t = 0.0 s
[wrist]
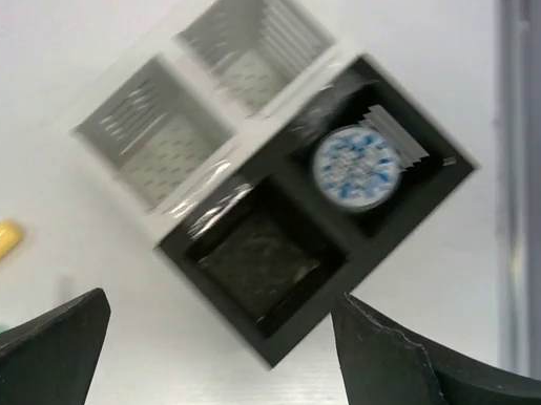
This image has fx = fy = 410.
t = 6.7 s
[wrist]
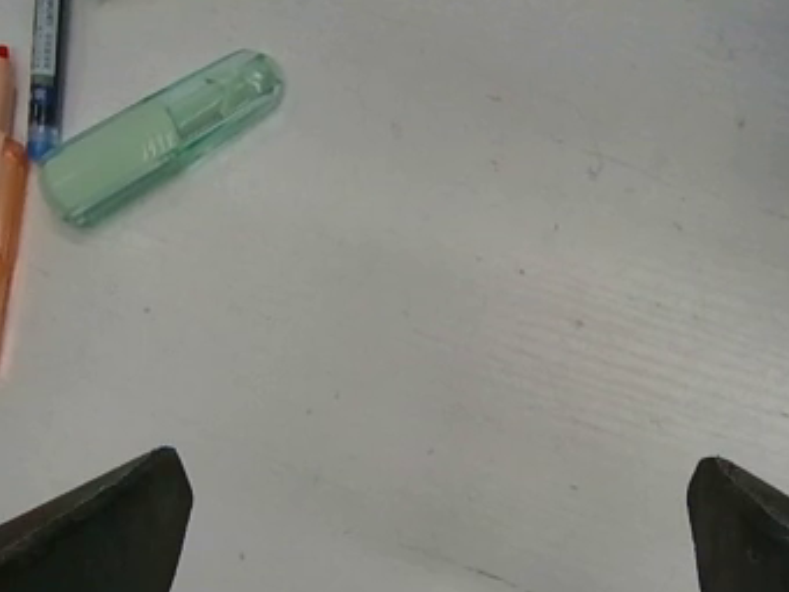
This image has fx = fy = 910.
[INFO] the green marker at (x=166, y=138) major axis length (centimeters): 8.6
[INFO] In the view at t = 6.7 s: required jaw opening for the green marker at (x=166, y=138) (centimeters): 2.5
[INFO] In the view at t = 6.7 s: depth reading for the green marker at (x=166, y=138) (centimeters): 29.1
